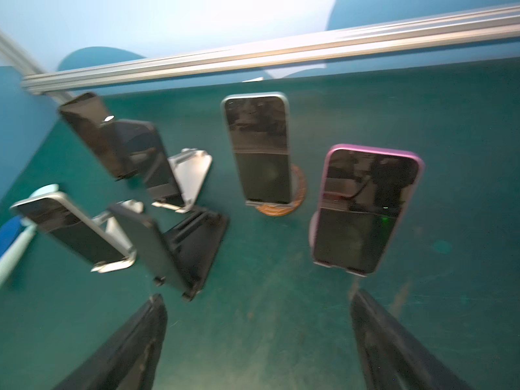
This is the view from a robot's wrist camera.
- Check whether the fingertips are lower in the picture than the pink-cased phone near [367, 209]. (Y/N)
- Y.
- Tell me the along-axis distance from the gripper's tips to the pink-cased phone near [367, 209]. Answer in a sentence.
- Looking down the gripper's axis, the fingertips are behind the pink-cased phone near [367, 209] by 4.2 inches.
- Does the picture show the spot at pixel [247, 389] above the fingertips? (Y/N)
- N.
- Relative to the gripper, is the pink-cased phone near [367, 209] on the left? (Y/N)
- N
